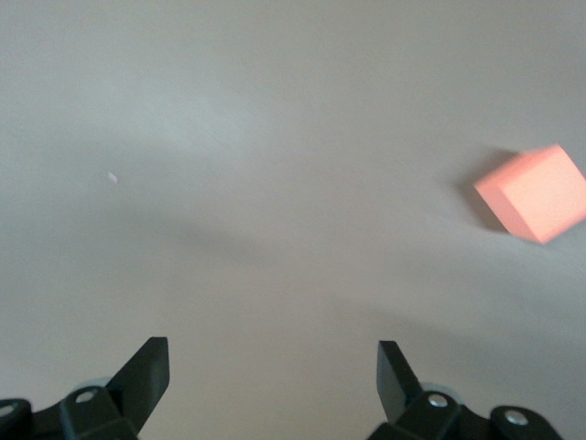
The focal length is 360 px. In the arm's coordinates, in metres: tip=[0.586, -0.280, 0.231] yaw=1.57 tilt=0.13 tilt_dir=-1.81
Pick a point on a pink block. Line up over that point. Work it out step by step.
Pink block: pixel (536, 192)
Where the gripper would land: (313, 266)
Gap right in the image: about 0.202 m
Gap up in the image: about 0.076 m
Image right, in the arm's axes = (cos(yaw), sin(yaw)) = (cos(1.57), sin(1.57)) = (0.001, 1.000)
Image up, in the arm's axes = (-sin(yaw), cos(yaw)) = (-1.000, 0.001)
Move = gap right * image right + gap up * image up = 0.202 * (0.001, 1.000) + 0.076 * (-1.000, 0.001) = (-0.076, 0.202) m
Target = tip + move = (0.586, -0.280) + (-0.076, 0.202) = (0.510, -0.078) m
Length of the move = sqrt((-0.076)^2 + 0.202^2) = 0.216 m
Lined up already (within 0.02 m)? 0.216 >= 0.02, so no
